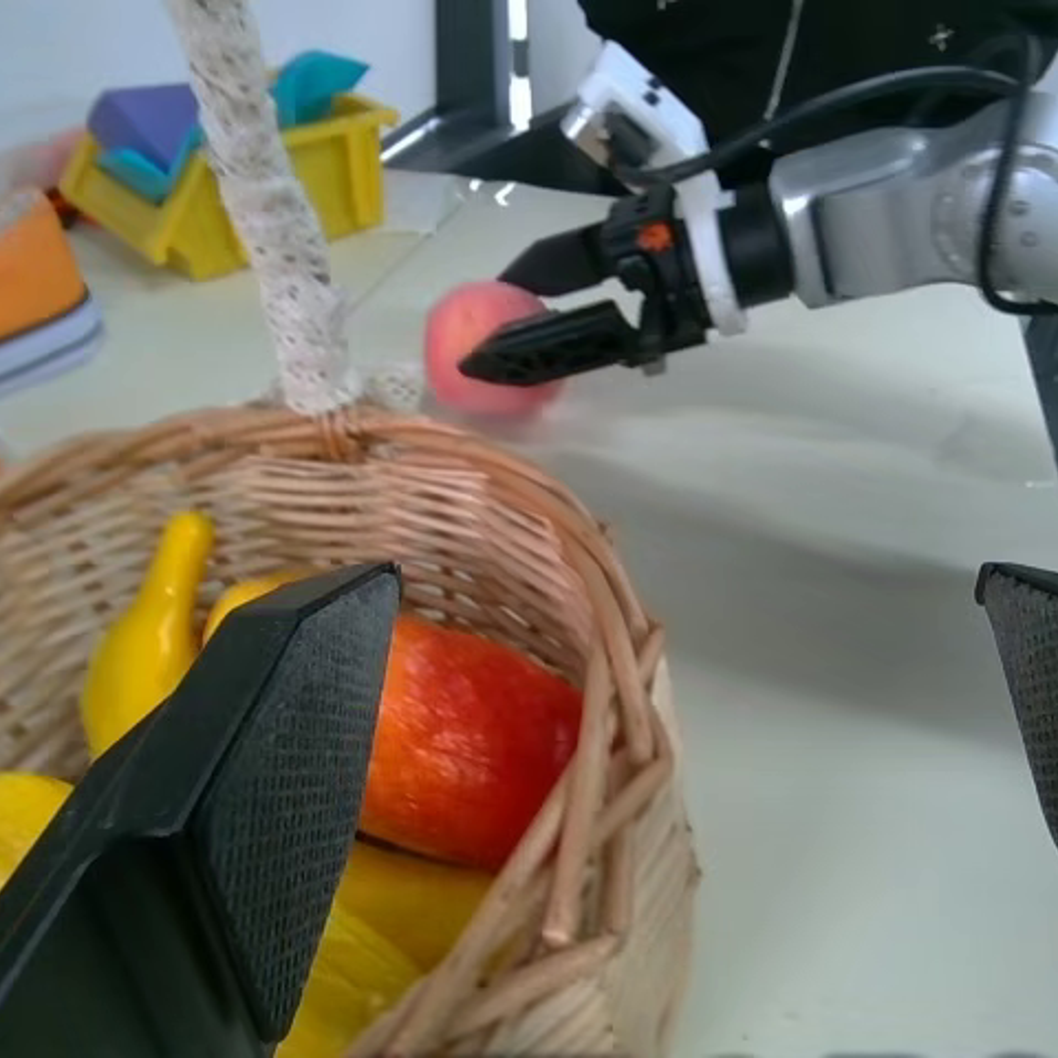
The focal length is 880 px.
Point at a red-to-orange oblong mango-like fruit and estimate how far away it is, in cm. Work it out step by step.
Location: (477, 721)
Edge pixels: (432, 856), (498, 644)
Apparent size = √((498 − 432)² + (856 − 644)²) = 222 px
Real size ≈ 5.2 cm
Depth = focal length × real size / apparent size = 880 × 5.2 / 222 = 20.6 cm
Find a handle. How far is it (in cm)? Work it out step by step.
Location: (267, 203)
Edge pixels: (228, 212), (299, 189)
Apparent size = √((299 − 228)² + (212 − 189)²) = 75 px
Real size ≈ 1.7 cm
Depth = focal length × real size / apparent size = 880 × 1.7 / 75 = 19.9 cm
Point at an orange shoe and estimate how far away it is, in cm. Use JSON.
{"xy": [3, 318], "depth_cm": 42.5}
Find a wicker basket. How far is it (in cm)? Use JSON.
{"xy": [565, 964], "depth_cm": 12.2}
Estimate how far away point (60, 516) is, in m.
0.23
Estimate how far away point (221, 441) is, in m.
0.24
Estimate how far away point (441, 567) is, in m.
0.25
